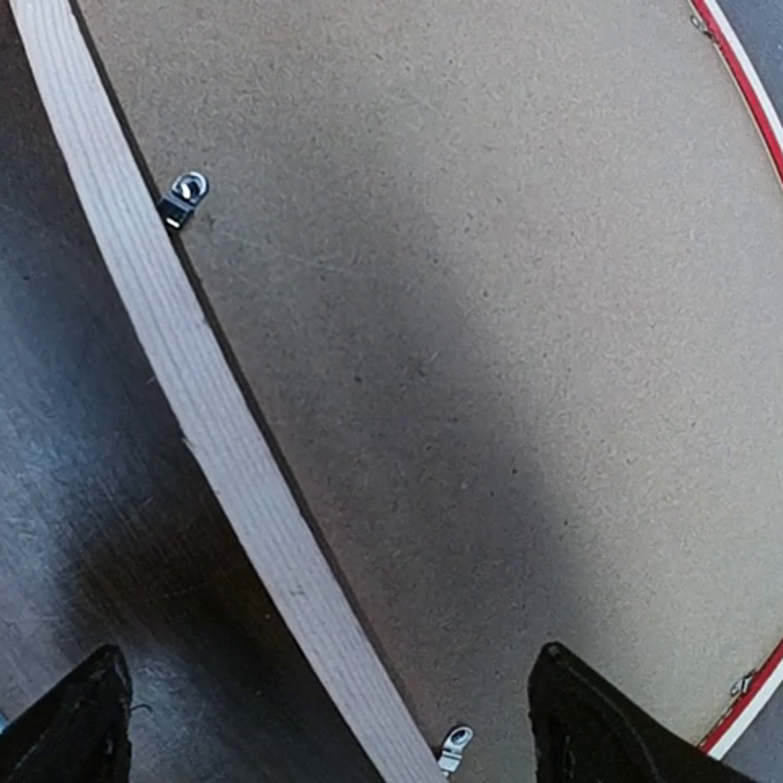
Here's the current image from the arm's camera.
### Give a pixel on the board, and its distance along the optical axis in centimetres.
x=480, y=359, 15.0 centimeters

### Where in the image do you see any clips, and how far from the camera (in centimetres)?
x=185, y=196, 13.1 centimeters

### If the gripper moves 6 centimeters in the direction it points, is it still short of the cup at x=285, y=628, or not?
not found

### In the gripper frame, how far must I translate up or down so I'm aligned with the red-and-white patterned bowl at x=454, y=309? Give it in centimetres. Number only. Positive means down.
not found

